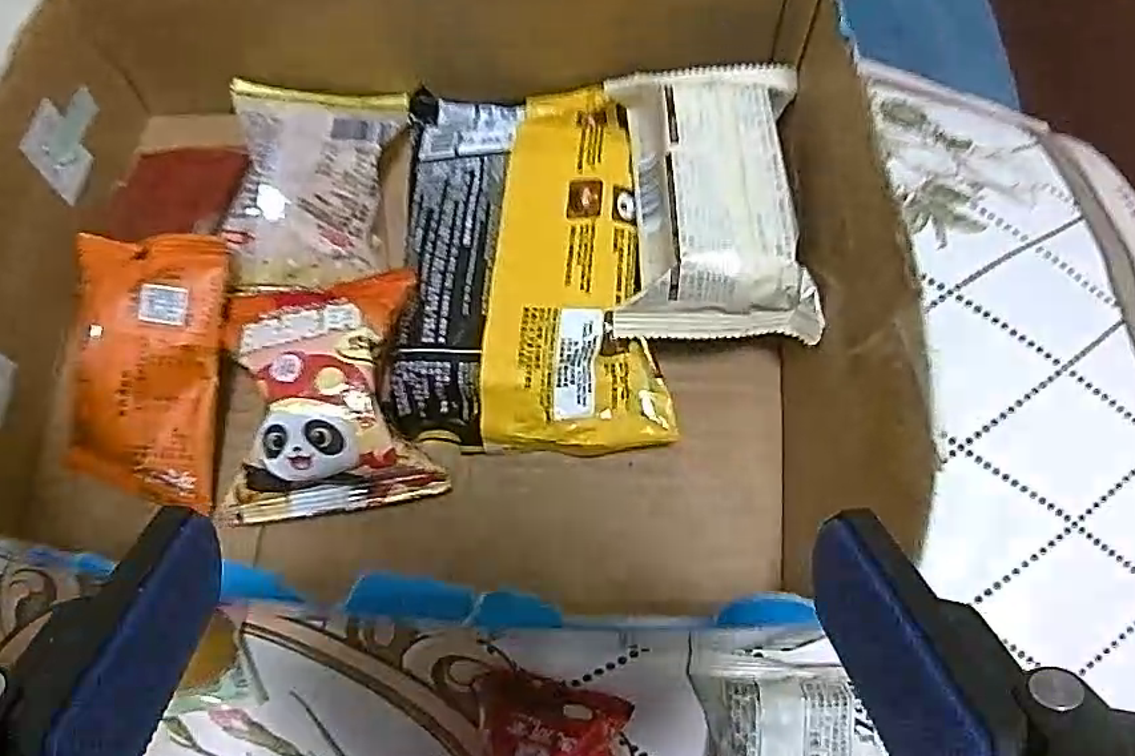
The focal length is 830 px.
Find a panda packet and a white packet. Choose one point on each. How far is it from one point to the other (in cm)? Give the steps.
Panda packet: at (322, 447), depth ≈ 26.9 cm
White packet: at (721, 268), depth ≈ 26.4 cm
Gap in the image plane ≈ 14.5 cm
Depth gap = 26.9 − 26.4 = 0.5 cm
Distance = √(gap in the image plane² + depth gap²) = √(14.5² + 0.5²) = 14.5 cm
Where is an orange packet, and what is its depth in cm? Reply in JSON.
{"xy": [145, 345], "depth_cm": 28.4}
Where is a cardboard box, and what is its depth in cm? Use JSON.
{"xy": [796, 435], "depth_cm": 27.7}
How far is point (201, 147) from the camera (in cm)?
37.4
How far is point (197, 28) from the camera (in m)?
0.337
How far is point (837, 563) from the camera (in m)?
0.102
